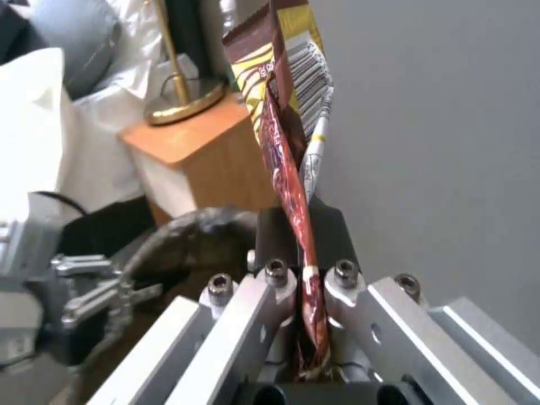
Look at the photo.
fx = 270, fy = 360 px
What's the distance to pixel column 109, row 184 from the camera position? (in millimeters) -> 747 millimeters
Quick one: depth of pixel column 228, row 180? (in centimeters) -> 59.4 centimeters
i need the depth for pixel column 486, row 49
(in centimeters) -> 33.0 centimeters
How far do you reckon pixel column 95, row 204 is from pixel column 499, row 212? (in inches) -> 34.5 inches
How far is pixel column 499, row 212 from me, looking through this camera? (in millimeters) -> 404 millimeters
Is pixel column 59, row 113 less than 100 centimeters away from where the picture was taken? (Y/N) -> Y
